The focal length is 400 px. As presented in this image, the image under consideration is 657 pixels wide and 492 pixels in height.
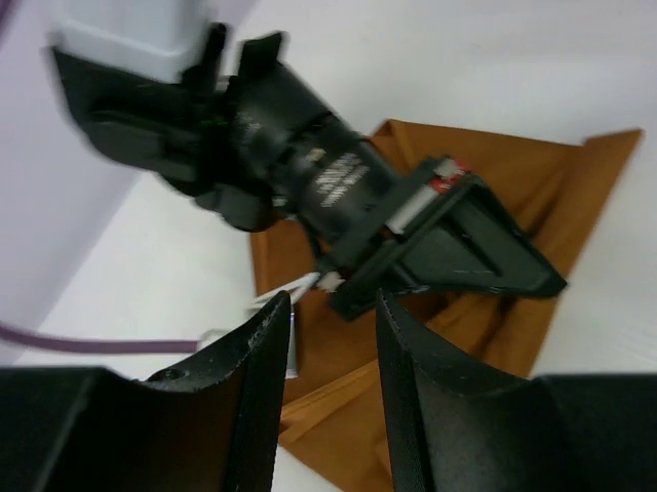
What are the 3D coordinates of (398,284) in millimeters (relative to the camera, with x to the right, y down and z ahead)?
(35, 18, 207)

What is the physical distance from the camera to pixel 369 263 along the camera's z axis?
201 mm

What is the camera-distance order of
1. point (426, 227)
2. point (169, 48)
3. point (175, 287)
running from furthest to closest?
point (175, 287) > point (426, 227) > point (169, 48)

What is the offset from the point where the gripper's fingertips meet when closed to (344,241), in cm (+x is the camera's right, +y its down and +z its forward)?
(0.8, -2.2, 5.0)

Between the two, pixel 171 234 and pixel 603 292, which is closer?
pixel 603 292

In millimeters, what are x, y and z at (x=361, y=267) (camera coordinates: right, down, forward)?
(16, 9, 203)

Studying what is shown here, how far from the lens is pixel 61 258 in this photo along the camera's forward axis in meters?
0.580

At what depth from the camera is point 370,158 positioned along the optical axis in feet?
0.702

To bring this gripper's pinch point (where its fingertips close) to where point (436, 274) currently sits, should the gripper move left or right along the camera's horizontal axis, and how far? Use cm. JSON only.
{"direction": "right", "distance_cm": 5.7}

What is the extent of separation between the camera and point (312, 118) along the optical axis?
0.701ft

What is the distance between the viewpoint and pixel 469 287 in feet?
0.688

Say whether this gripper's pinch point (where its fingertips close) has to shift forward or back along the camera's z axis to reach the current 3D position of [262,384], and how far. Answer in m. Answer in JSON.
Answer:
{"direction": "back", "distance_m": 0.055}

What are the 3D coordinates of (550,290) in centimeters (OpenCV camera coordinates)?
(11.6, 2.2, 21.0)

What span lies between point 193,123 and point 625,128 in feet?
0.828

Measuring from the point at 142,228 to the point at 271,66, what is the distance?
0.389m

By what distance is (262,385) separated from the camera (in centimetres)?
9.4

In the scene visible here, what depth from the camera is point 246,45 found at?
20.5cm

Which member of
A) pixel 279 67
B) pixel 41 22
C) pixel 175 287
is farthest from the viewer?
pixel 41 22

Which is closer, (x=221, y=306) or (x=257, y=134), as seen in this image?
(x=257, y=134)

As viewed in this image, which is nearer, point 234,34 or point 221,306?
point 221,306

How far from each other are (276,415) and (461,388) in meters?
0.067

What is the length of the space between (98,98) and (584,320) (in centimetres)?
27.1

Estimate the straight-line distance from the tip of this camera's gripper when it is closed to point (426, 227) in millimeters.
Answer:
77

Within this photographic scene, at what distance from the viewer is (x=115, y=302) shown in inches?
19.60

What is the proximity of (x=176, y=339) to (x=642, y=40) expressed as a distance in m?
0.448

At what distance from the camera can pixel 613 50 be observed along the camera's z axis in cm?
26.7

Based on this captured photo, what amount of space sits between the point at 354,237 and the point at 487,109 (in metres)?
0.182
